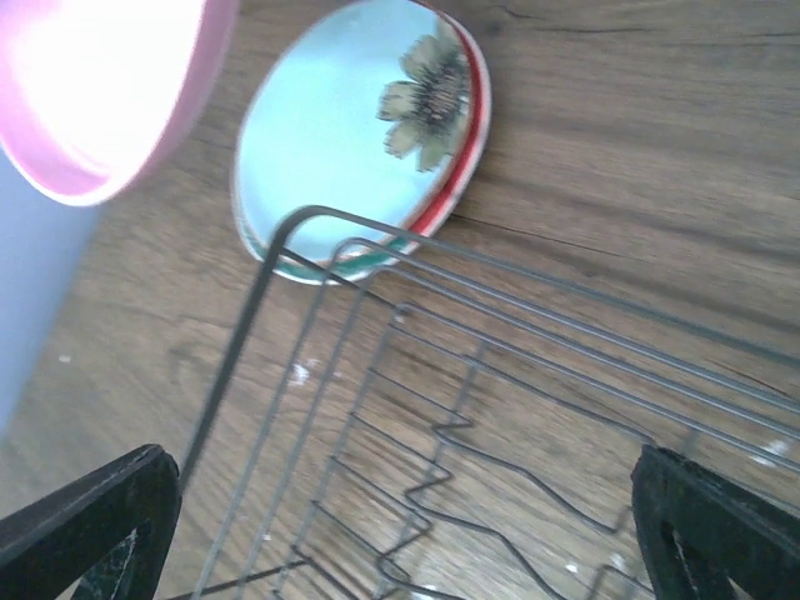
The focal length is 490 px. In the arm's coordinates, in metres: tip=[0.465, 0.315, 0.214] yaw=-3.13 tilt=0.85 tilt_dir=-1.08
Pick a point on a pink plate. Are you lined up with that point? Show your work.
Pink plate: at (106, 81)
Where the gripper would land if lowered vertically: (574, 456)
Error right in the picture ≈ -0.159 m
Error up in the picture ≈ 0.164 m
Picture right, in the arm's axes = (cos(yaw), sin(yaw)) = (cos(-3.13), sin(-3.13)) = (-1.000, -0.012)
Picture up, in the arm's axes = (-sin(yaw), cos(yaw)) = (0.012, -1.000)
Move = error right · picture right + error up · picture up = -0.159 · (-1.000, -0.012) + 0.164 · (0.012, -1.000) = (0.161, -0.162) m
Target = tip + move = (0.465, 0.315) + (0.161, -0.162) = (0.626, 0.153) m
Length of the move = √(0.161² + (-0.162)²) = 0.228 m
Lined up (within 0.02 m)? 0.228 ≥ 0.02, so no
